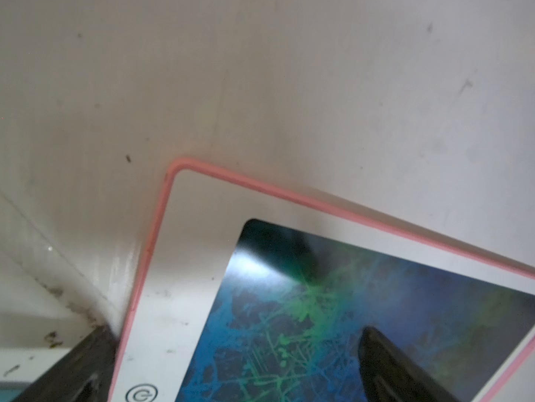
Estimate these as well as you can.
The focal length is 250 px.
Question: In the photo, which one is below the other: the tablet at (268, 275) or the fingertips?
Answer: The fingertips.

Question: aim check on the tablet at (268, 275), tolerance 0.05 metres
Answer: Yep.

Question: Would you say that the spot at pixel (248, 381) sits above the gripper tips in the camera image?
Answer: Nope.

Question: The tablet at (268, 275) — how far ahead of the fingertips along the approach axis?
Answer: 0.015 metres.

